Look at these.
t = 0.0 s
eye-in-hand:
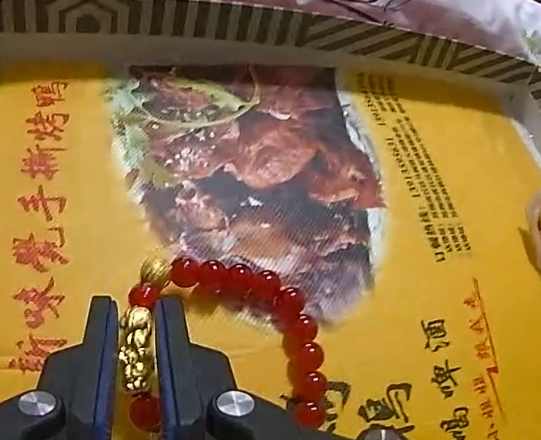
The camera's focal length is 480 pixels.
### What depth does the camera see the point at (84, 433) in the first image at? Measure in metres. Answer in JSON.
{"estimate_m": 0.068}

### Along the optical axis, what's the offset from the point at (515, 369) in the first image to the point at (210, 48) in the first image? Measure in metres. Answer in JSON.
{"estimate_m": 0.033}

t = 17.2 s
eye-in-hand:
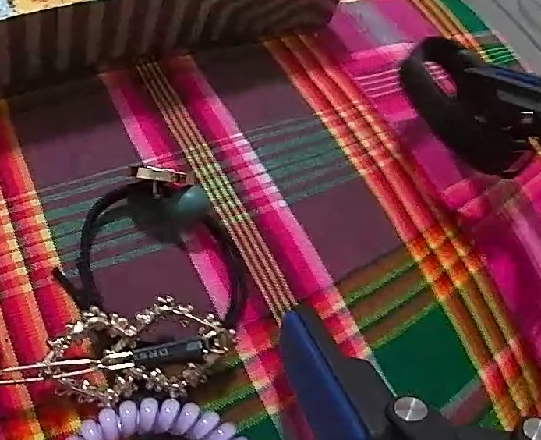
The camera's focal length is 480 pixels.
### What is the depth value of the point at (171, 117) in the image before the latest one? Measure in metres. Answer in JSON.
{"estimate_m": 0.194}

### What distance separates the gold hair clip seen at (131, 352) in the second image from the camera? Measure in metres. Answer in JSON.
{"estimate_m": 0.115}

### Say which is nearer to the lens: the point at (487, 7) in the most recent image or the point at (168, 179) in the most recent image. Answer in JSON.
{"estimate": "point at (168, 179) in the most recent image"}

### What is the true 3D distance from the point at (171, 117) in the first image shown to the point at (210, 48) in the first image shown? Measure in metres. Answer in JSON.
{"estimate_m": 0.046}

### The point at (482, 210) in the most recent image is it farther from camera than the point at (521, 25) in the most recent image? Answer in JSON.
{"estimate": false}

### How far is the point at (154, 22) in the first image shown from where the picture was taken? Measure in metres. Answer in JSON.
{"estimate_m": 0.196}

